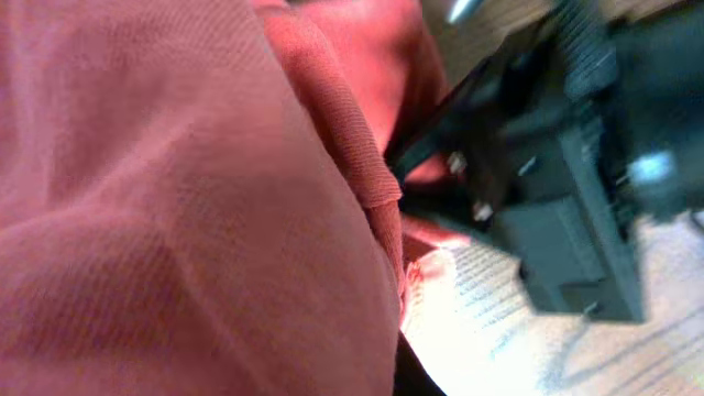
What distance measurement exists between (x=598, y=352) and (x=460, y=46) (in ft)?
0.703

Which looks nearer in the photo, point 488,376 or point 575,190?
point 575,190

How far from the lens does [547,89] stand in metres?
0.080

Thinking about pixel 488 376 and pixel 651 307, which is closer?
pixel 488 376

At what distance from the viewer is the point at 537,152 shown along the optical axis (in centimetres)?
7.7

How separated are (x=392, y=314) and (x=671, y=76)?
0.082 m

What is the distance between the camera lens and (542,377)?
0.737ft

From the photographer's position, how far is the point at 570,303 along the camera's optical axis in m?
0.096

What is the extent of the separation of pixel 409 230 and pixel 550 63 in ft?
0.292

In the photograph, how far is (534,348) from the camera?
221 mm

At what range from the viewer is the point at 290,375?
51mm

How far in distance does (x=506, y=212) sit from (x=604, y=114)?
0.111 feet

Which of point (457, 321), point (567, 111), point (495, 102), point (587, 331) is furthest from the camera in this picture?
point (587, 331)

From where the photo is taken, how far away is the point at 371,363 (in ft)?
0.200

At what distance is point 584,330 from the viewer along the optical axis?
0.748 feet

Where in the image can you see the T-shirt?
[166,221]

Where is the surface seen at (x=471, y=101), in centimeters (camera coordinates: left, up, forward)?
(-3.4, 2.9, 10.5)

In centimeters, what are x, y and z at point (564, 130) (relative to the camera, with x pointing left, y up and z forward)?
(-4.4, 1.4, 7.4)
